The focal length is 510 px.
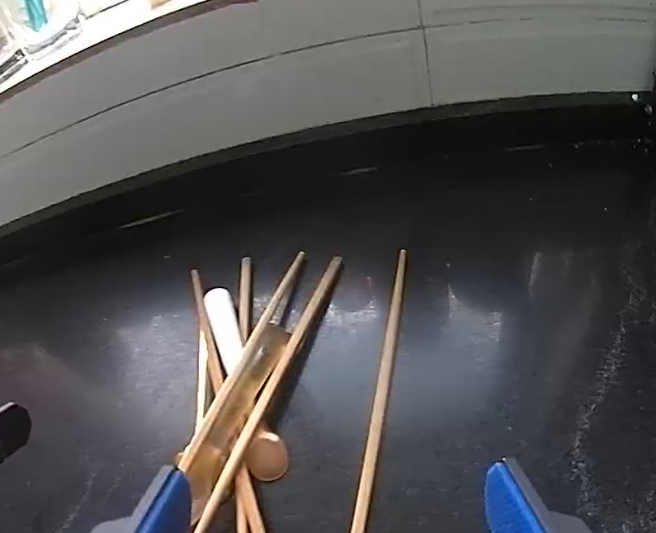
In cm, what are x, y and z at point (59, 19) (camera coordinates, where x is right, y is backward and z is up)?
(-22.1, -34.4, 21.5)

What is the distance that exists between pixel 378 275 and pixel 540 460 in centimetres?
16.6

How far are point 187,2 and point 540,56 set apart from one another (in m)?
0.27

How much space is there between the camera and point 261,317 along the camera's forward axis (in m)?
0.34

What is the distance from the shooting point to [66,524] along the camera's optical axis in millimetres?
284

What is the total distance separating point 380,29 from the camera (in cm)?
34.1

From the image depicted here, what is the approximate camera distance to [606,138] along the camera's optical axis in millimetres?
388

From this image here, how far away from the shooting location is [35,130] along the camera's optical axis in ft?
1.25

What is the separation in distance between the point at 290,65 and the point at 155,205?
0.587ft

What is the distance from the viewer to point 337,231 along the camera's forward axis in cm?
38.7

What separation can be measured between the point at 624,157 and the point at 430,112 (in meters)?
0.17

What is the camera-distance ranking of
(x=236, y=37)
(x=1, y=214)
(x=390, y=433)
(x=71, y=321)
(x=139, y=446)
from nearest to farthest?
(x=390, y=433) < (x=139, y=446) < (x=236, y=37) < (x=71, y=321) < (x=1, y=214)

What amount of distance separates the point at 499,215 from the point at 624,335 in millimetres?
129

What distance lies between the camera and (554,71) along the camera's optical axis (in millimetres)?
361

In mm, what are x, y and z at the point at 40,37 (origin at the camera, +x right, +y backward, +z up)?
(-240, -349, 204)

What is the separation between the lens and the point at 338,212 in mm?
400

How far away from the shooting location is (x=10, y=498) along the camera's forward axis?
12.04 inches

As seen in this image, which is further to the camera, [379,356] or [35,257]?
[35,257]

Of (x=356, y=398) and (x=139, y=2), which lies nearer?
(x=356, y=398)

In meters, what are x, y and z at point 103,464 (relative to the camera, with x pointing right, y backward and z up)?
(-0.158, -0.308, -0.133)

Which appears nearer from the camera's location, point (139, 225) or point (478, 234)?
point (478, 234)

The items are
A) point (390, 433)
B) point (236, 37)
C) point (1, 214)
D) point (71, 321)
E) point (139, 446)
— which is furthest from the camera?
point (1, 214)

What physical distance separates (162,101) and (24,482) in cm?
31.7
